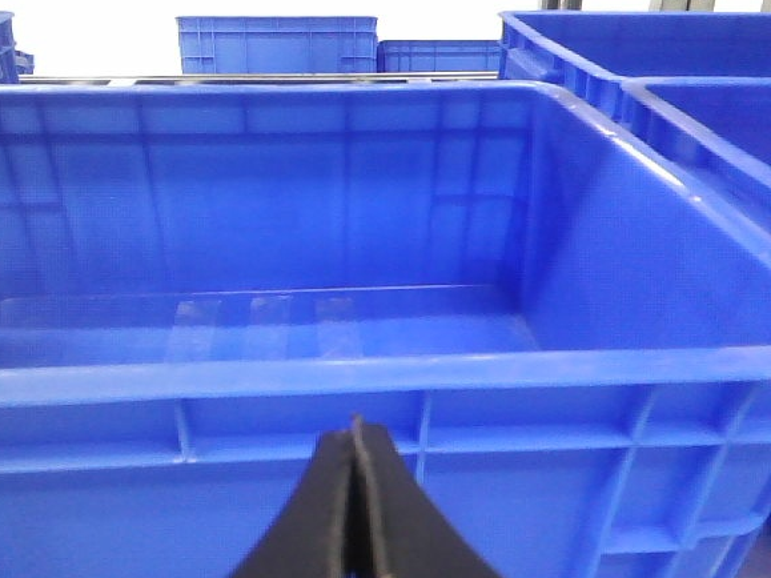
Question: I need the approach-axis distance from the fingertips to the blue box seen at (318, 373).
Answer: Approximately 5.9 cm.

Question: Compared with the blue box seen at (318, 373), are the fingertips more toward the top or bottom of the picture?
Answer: Bottom.

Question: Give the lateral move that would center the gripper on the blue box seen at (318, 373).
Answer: Left 0.8 cm.

